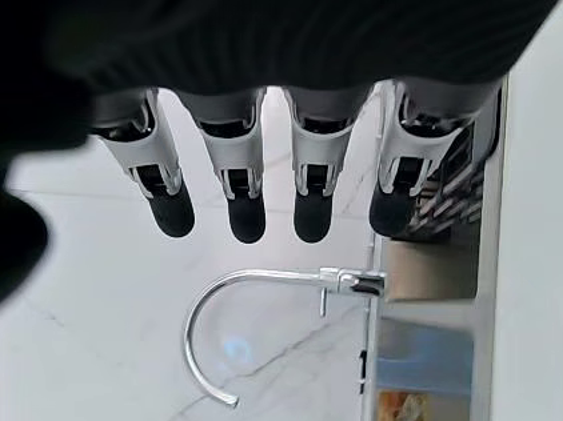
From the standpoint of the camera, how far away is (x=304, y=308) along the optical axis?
1.927 ft

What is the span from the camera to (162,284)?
59.6 cm

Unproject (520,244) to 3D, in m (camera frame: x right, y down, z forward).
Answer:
(0.160, 0.023, 0.287)

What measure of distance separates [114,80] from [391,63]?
3.7cm

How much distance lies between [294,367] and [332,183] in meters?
0.48

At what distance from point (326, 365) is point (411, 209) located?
0.47 m

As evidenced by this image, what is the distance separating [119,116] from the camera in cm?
9.4

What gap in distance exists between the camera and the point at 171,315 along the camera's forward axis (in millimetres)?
589

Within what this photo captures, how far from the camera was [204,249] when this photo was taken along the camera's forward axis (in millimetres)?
605

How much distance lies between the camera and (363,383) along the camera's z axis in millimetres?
557

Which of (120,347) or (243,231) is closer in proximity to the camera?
(243,231)

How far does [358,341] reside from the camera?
1.887 ft

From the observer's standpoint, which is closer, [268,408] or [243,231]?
[243,231]

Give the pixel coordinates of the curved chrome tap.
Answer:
(263, 276)

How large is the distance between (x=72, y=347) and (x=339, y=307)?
386mm

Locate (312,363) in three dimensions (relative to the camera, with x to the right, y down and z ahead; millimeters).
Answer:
(44, 215, 575)

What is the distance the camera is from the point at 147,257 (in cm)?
60.2
